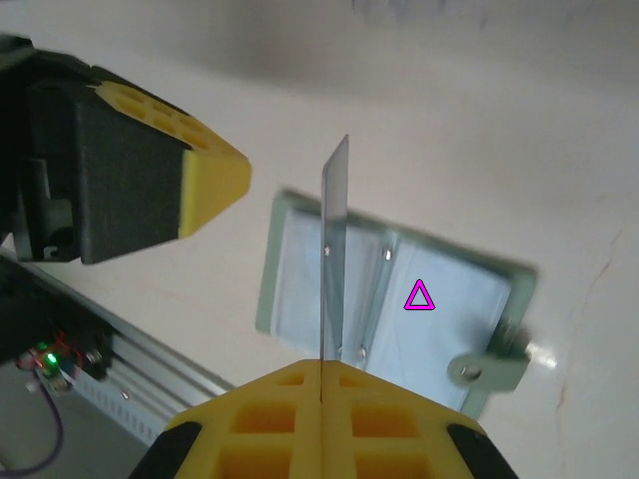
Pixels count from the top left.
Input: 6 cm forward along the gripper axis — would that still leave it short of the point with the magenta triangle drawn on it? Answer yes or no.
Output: Yes
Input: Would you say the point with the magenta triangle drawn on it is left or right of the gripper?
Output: To bring the tool in line with the point with the magenta triangle drawn on it, nudge it right.
